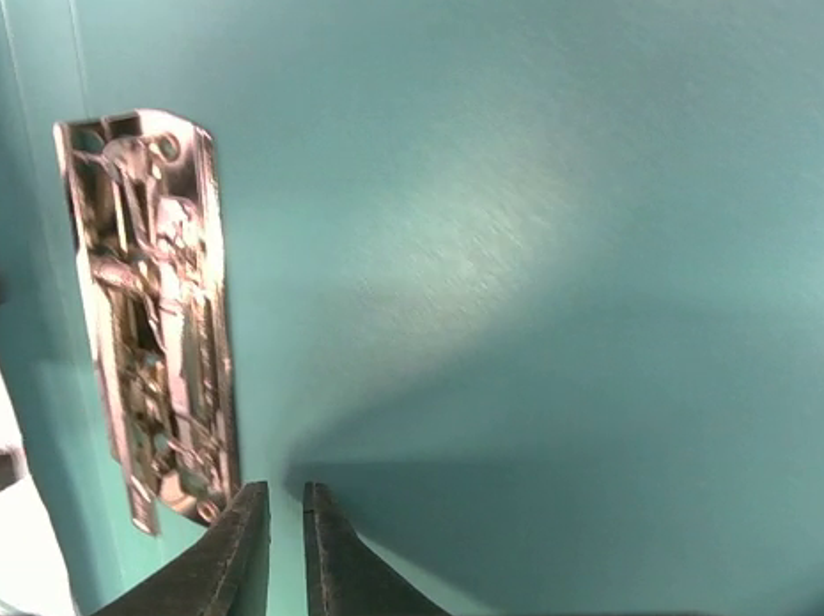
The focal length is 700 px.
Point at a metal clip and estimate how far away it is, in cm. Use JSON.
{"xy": [155, 317], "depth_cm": 15.0}
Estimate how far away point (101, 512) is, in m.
0.210
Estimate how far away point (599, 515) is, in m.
0.112
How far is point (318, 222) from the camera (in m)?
0.117
